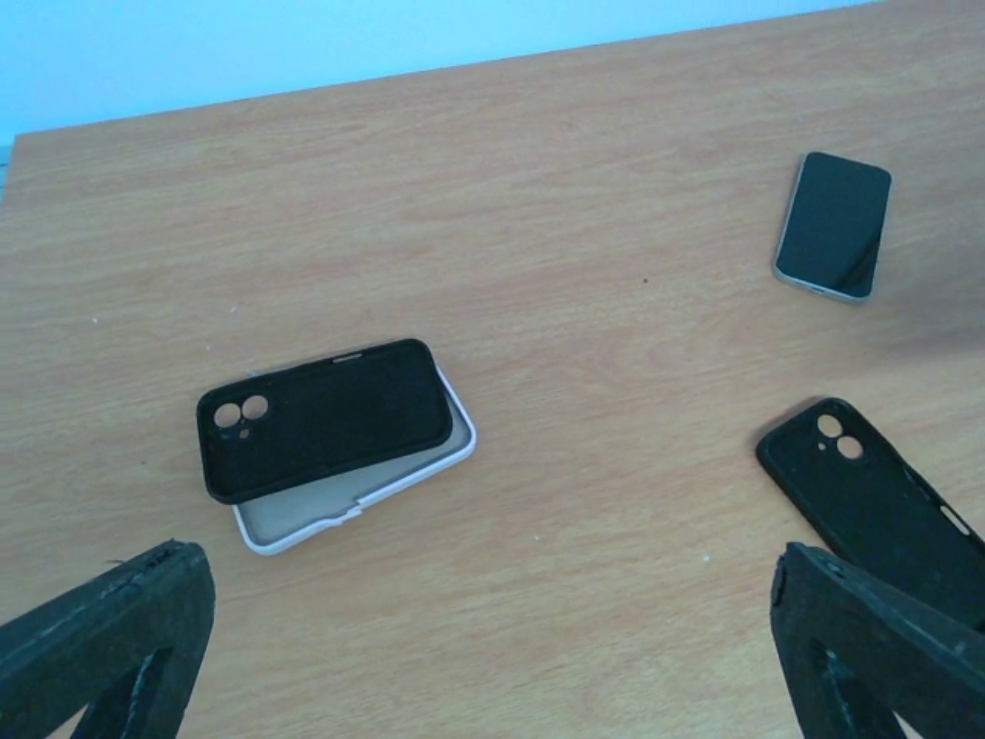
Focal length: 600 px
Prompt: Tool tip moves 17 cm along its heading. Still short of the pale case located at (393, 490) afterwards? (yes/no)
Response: Yes.

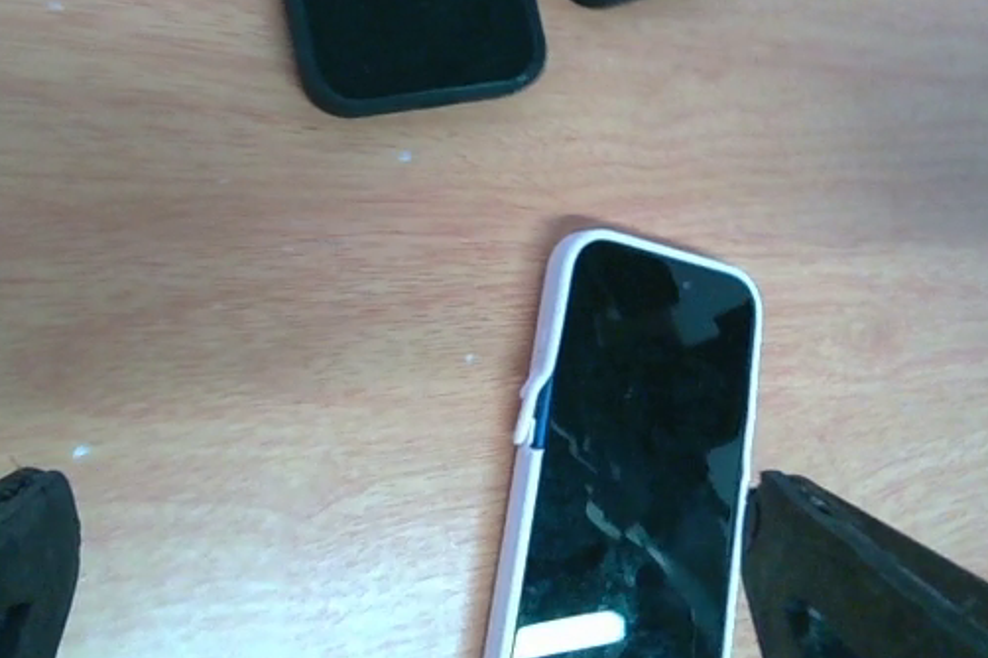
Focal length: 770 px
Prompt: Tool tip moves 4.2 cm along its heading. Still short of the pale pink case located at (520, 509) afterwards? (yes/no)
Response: Yes.

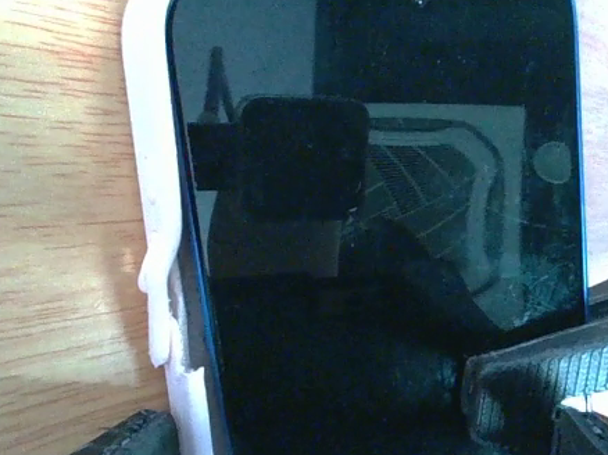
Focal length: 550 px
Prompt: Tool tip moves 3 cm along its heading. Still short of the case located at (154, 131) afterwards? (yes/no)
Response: No.

